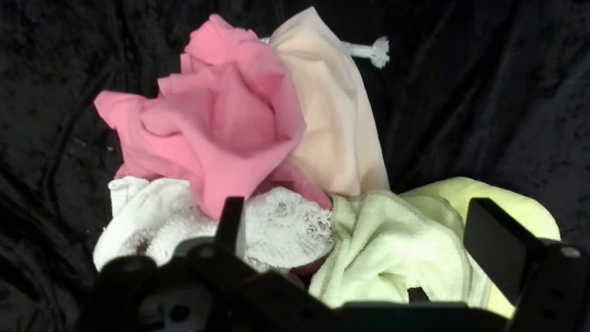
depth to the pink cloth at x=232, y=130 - 27.1 cm.
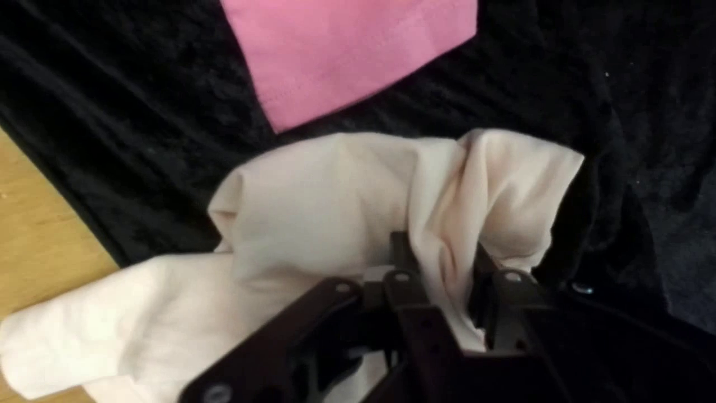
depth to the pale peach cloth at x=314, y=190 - 14.9 cm.
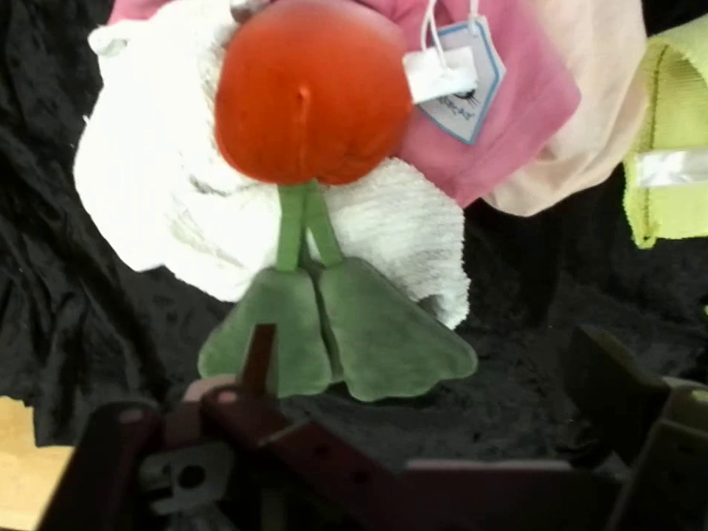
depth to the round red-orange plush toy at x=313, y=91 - 19.1 cm.
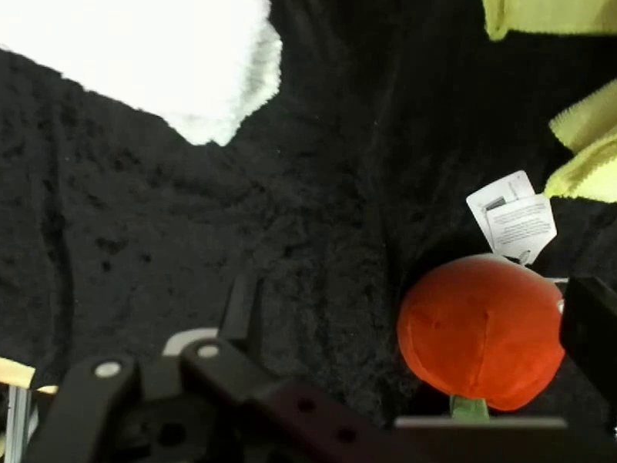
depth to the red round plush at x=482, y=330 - 25.7 cm.
